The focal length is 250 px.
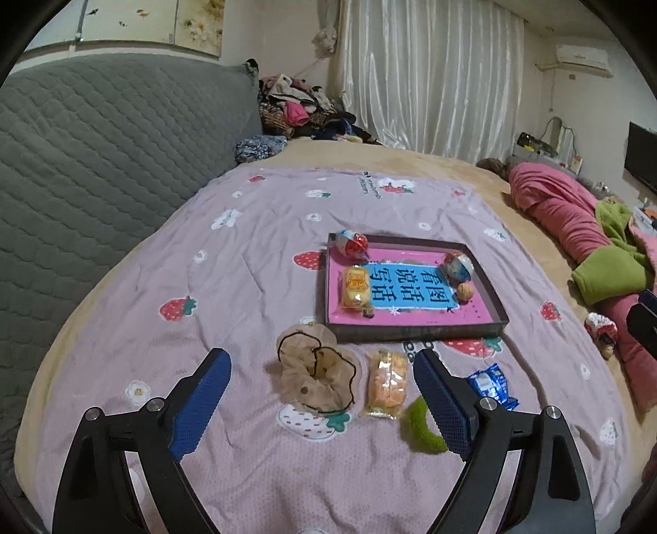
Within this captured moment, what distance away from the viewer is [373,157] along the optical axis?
1185 mm

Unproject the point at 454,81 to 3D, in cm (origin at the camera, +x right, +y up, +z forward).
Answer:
(135.9, 209.8, 176.7)

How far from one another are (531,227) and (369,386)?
35.20 inches

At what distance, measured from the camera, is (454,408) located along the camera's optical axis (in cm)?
7.0

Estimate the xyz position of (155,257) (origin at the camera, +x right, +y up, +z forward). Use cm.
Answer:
(-35.4, 4.9, 44.2)

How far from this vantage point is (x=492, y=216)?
0.686 meters

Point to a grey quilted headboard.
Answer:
[103, 164]

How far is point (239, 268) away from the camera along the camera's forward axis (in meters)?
0.444

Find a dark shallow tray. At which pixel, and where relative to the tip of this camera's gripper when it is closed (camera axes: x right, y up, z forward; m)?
[411, 330], offset (0.121, -0.034, 0.204)

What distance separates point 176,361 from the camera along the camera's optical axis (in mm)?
284

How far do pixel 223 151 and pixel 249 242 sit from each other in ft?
2.464

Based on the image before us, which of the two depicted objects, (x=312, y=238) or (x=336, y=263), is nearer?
(x=336, y=263)

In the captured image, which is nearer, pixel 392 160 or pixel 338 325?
pixel 338 325

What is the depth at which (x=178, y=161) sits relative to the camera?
67.5 cm

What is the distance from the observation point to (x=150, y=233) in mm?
569

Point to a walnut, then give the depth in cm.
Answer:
[466, 291], 39.0 cm

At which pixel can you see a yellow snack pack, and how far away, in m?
(356,288), 0.383 m

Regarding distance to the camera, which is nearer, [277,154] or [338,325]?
[338,325]

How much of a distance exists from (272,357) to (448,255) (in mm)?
360

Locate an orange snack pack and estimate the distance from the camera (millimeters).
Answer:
(387,385), 264 millimeters

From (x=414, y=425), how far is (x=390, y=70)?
2.722 meters

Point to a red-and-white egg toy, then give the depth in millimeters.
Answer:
(353, 244), 448 millimeters

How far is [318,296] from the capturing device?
0.410 metres
